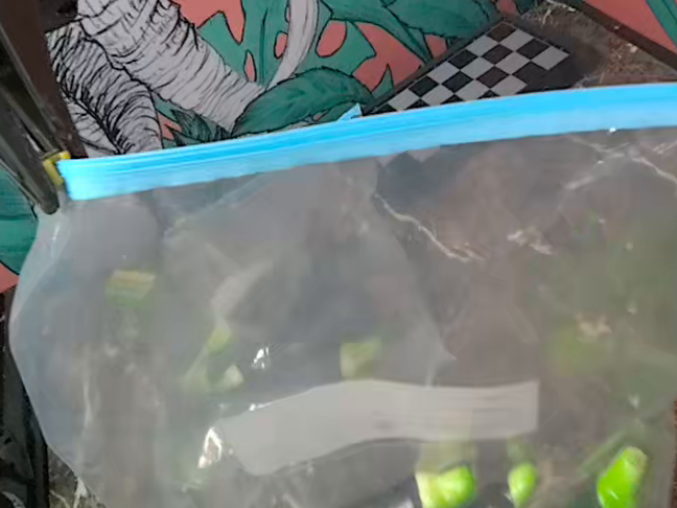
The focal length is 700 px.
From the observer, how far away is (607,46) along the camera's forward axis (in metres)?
0.750

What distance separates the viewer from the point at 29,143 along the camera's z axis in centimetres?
22.4

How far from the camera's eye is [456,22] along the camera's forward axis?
2.852 feet

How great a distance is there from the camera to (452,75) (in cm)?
74.9
